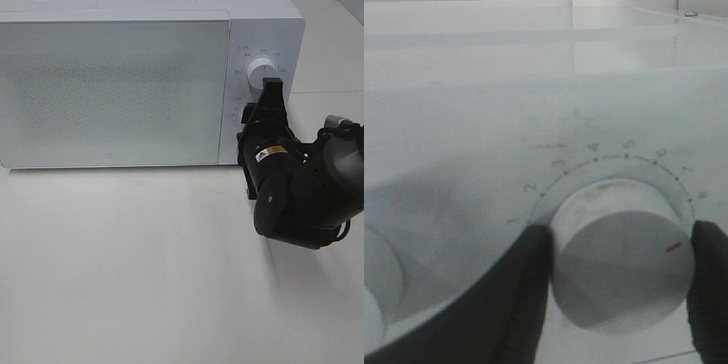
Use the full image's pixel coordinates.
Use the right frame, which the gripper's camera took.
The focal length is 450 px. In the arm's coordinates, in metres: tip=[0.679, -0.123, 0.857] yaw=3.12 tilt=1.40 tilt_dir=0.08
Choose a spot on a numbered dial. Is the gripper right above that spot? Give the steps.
Numbered dial: pixel (616, 290)
Going straight down, the gripper lands at: (615, 258)
Error right in the image: about 0.010 m
Error up in the image: about -0.001 m
Image right, in the arm's axes = (cos(yaw), sin(yaw)) = (cos(3.12), sin(3.12)) = (-1.000, 0.022)
Image up, in the arm's axes = (-sin(yaw), cos(yaw)) = (-0.022, -1.000)
Move = error right * image right + error up * image up = 0.010 * (-1.000, 0.022) + (-0.001) * (-0.022, -1.000) = (-0.010, 0.001) m
Target = tip + move = (0.679, -0.123) + (-0.010, 0.001) = (0.669, -0.122) m
Length of the move = sqrt((-0.010)^2 + 0.001^2) = 0.010 m
Lined up (within 0.02 m)? 0.010 < 0.02, so yes
